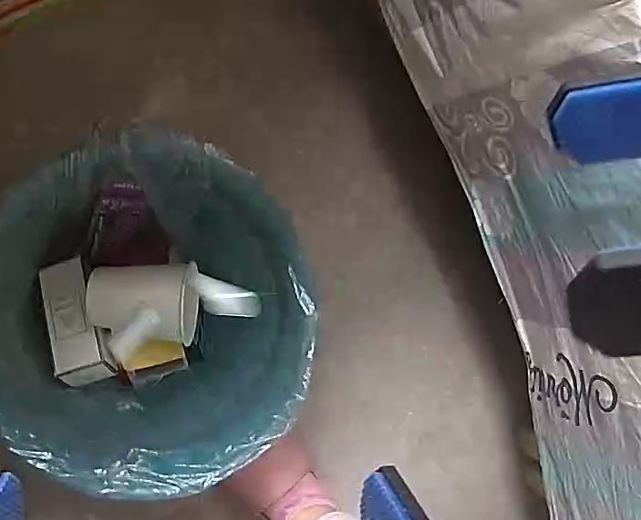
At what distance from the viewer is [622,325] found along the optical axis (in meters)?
0.073

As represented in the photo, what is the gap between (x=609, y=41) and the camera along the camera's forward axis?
356mm

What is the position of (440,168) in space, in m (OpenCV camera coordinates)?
(0.168, -0.128, 0.756)

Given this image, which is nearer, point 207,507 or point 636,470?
point 636,470

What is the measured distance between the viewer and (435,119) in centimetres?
58.0

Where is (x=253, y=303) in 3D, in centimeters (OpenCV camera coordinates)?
(-5.3, 3.4, 44.0)

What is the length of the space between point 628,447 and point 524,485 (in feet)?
1.069

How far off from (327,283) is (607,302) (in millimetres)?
620

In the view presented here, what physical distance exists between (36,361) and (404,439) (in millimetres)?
491

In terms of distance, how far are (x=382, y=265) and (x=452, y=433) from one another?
259 millimetres

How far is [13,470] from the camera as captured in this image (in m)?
0.537

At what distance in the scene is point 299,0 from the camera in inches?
27.25

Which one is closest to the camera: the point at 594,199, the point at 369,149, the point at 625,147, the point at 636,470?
the point at 625,147

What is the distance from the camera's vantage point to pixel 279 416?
374mm

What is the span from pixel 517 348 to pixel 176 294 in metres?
0.552

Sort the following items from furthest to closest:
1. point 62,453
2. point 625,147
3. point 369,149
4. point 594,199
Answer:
point 369,149 > point 594,199 > point 62,453 > point 625,147

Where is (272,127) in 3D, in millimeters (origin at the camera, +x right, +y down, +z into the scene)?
(-54, -162, 671)

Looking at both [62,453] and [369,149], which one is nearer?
[62,453]

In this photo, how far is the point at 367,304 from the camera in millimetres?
708

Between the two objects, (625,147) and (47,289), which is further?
(47,289)

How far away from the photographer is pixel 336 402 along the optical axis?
2.263 ft

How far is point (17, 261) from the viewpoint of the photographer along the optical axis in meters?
0.395

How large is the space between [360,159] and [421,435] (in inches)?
14.69
